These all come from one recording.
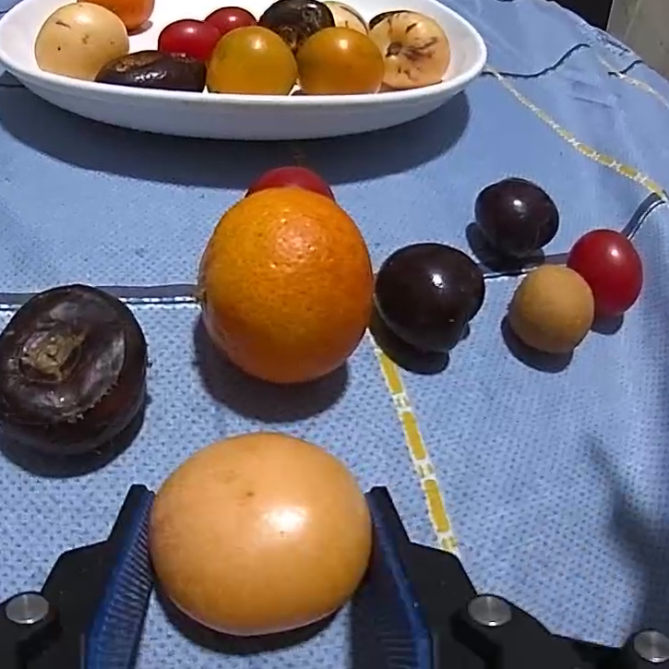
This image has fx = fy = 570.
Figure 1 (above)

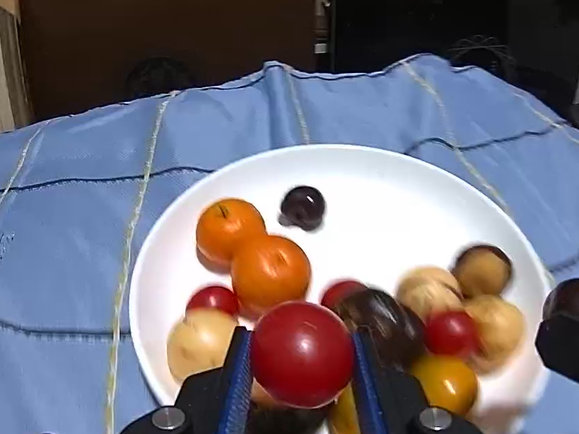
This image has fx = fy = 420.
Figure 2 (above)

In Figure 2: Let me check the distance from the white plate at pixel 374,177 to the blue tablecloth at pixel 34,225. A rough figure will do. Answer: 11 inches
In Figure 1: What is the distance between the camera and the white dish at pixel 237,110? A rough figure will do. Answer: 7 inches
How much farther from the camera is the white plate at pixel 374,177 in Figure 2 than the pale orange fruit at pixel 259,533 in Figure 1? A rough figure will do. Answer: 9 inches
